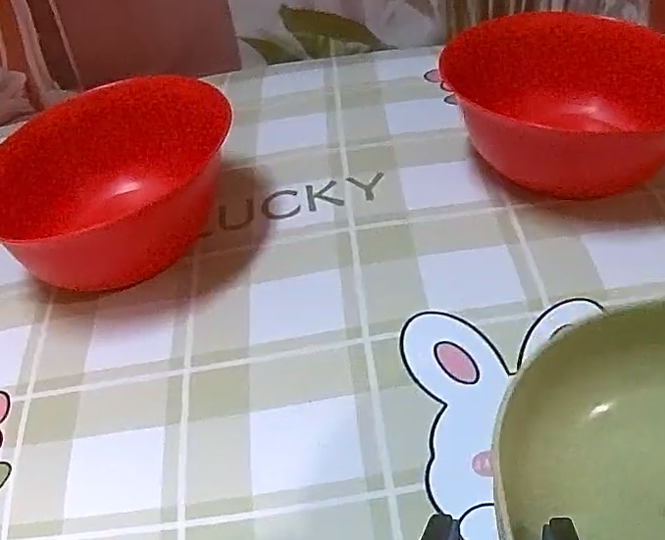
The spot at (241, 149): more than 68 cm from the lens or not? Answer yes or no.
no
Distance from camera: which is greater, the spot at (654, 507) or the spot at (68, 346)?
spot at (68, 346)
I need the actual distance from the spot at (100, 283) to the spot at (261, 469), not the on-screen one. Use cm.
10.9
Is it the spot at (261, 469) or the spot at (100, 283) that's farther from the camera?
spot at (100, 283)
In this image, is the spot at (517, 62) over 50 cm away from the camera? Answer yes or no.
no
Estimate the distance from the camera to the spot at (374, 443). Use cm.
23.1
